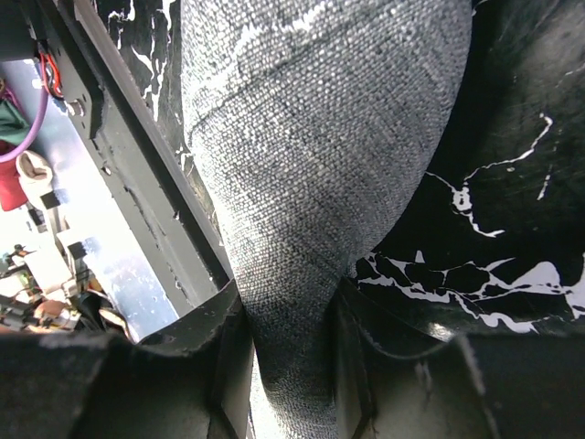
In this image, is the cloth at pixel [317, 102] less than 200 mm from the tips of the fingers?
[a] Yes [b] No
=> a
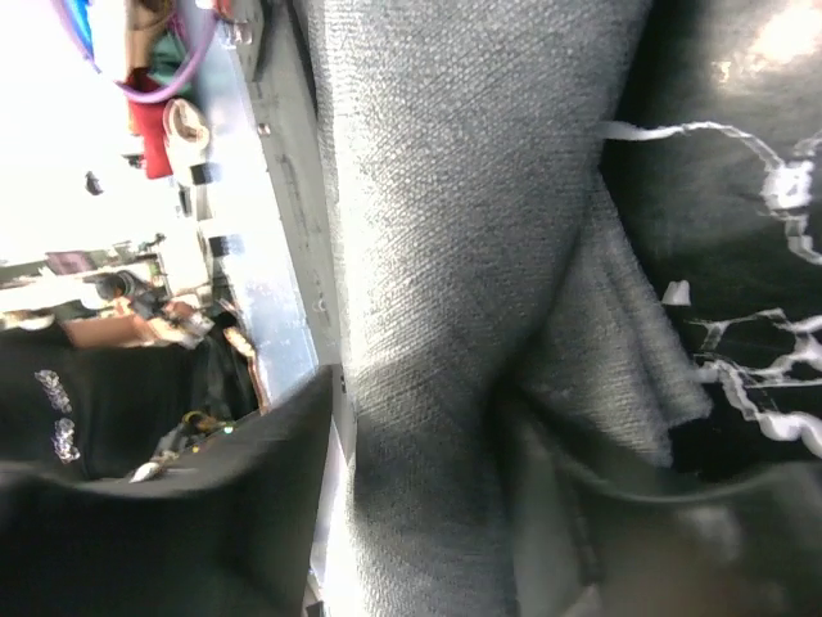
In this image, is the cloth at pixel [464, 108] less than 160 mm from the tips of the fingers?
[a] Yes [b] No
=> a
